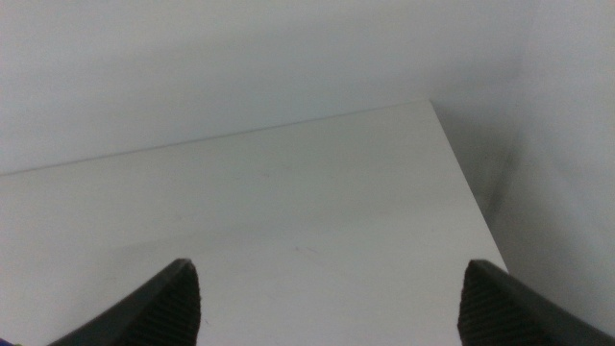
From the point at (568, 164), how far is the point at (437, 288) in m? 0.264m.
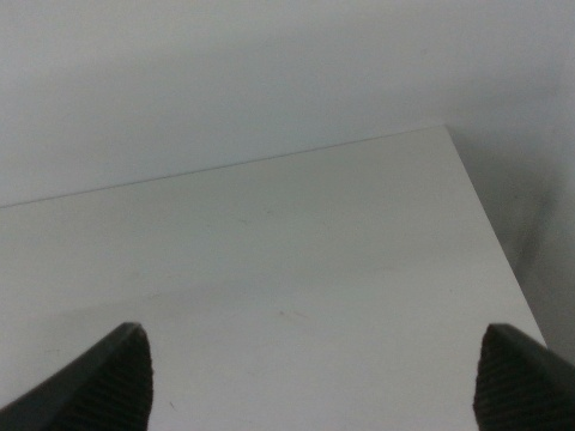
From the point at (65, 232), how far is the point at (552, 89) in m? 0.602m.
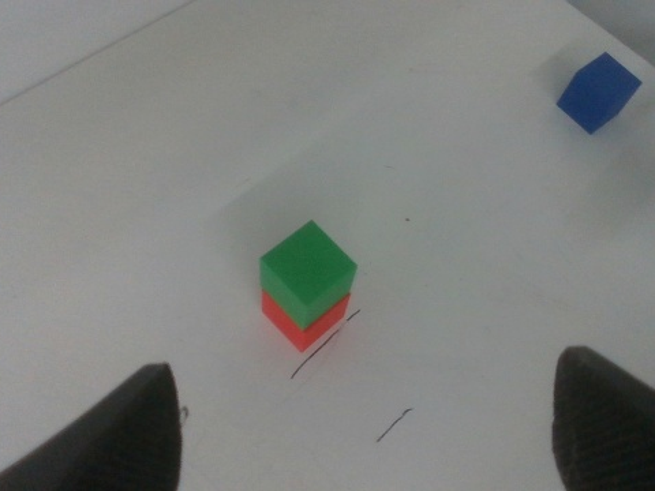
From the point at (10, 329), how far is the point at (575, 53) in m? 0.657m.
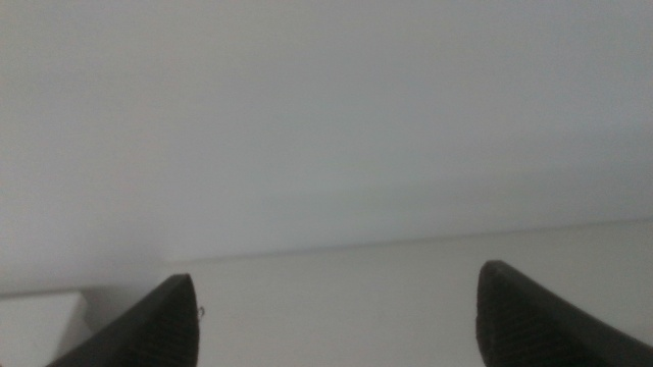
From the point at (452, 264), how far is the point at (334, 265) in m? 0.165m.
